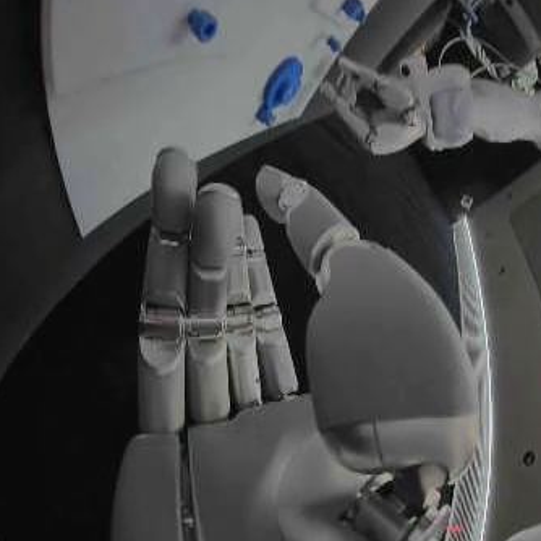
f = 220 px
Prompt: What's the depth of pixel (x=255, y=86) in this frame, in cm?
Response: 21.4 centimetres

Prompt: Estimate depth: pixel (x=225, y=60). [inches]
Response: 5.9 inches

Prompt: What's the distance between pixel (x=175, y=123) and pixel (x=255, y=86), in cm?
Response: 10.3 centimetres

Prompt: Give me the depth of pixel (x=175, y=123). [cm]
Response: 16.5 centimetres

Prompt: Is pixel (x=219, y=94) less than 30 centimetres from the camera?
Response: yes

